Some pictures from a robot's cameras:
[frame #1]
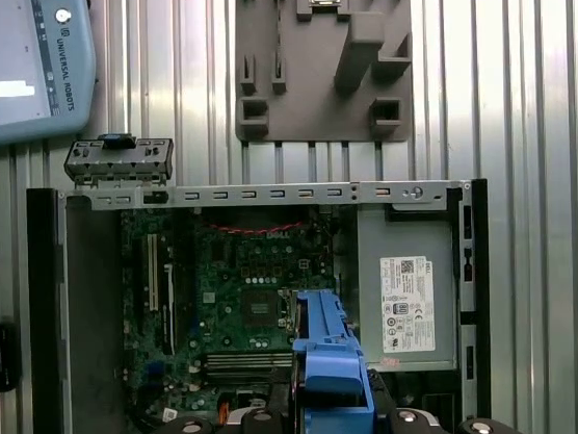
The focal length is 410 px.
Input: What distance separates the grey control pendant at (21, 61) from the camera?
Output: Roughly 463 millimeters.
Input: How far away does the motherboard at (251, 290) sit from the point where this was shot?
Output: Roughly 471 millimeters.
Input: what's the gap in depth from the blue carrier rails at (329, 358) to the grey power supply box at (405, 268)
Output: Roughly 201 millimeters.
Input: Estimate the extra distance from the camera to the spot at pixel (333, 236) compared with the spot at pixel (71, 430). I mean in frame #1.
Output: Roughly 147 millimeters.
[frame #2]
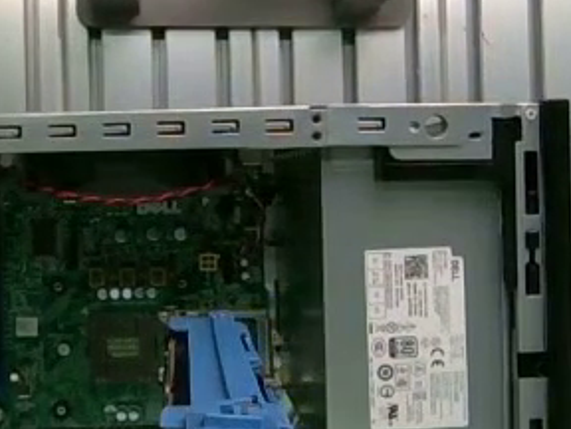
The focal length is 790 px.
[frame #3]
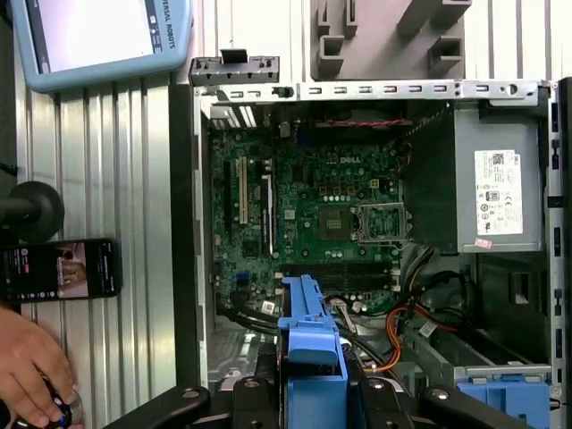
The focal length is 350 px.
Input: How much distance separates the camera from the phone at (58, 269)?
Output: Roughly 466 millimeters.
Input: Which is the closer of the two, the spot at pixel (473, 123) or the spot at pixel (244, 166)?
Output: The spot at pixel (473, 123).
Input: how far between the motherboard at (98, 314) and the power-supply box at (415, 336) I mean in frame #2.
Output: Roughly 202 millimeters.
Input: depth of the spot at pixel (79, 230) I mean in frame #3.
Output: Roughly 478 millimeters.
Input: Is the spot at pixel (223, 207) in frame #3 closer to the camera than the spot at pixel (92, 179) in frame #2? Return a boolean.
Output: False
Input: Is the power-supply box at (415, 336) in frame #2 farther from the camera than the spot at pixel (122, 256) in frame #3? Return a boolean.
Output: False
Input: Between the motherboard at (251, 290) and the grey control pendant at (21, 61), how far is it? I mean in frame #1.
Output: Roughly 361 millimeters.
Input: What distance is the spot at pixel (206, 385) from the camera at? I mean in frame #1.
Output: Roughly 466 millimeters.
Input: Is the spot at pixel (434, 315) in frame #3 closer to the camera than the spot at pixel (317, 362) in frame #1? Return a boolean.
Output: False
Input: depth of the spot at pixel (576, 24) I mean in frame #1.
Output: Roughly 488 millimeters.
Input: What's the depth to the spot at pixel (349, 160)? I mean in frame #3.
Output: Roughly 462 millimeters.
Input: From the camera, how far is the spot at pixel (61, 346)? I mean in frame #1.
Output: Roughly 324 millimeters.
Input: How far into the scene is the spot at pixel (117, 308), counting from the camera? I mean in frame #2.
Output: Roughly 464 millimeters.
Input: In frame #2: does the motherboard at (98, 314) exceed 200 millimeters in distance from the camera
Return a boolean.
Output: True
